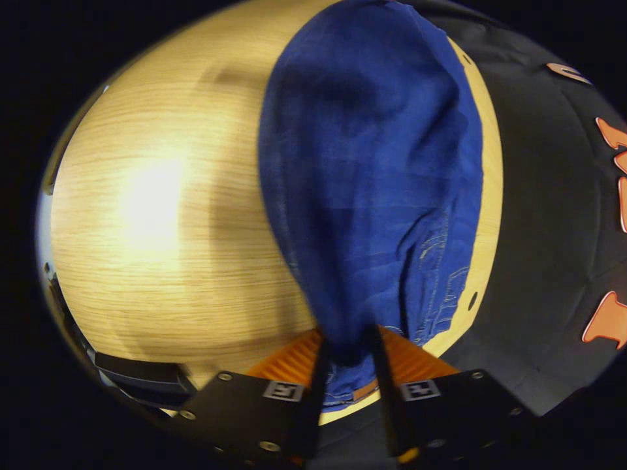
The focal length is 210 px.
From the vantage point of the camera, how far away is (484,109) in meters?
0.264

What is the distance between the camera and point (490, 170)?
11.00 inches

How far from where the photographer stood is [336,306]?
11.5 centimetres

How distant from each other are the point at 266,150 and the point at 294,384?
117 millimetres

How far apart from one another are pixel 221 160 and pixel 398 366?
14.0 cm

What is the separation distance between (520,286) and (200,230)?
1.997ft

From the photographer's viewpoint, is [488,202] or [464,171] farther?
[488,202]

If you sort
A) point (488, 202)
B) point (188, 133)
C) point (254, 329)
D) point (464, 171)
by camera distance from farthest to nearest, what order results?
point (488, 202)
point (464, 171)
point (254, 329)
point (188, 133)

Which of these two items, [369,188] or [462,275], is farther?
[462,275]

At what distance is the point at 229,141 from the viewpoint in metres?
0.086

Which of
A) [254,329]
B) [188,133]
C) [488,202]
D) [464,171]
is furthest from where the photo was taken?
[488,202]

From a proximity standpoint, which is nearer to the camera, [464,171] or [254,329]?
[254,329]

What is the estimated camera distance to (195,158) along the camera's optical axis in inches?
3.17

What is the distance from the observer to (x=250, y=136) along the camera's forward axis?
9.1 centimetres

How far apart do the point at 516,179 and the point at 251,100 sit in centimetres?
59.7

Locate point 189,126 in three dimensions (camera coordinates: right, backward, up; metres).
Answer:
(-0.062, -0.074, 0.058)

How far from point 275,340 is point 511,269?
1.828 feet

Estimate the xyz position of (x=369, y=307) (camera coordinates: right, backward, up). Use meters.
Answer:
(0.036, -0.128, -0.055)

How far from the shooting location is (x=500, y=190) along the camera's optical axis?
0.348 m

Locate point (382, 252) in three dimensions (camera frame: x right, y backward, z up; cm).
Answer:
(4.4, -12.8, -1.3)

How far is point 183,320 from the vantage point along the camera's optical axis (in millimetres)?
87

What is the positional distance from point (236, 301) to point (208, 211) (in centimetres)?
5.4

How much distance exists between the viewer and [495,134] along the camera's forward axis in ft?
1.016
